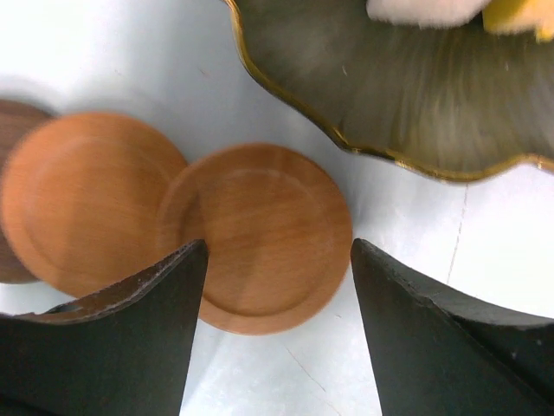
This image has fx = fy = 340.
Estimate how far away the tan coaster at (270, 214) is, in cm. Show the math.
Real span ≈ 9.0 cm
Edges: (207, 157), (311, 317)
Span in the image = √((311 - 207)² + (317 - 157)²) = 191 px
Distance = focal length × real span / span in the image = 340 × 9.0 / 191 = 16.0 cm
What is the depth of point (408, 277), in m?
0.099
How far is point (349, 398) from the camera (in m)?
0.174
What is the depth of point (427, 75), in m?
0.134
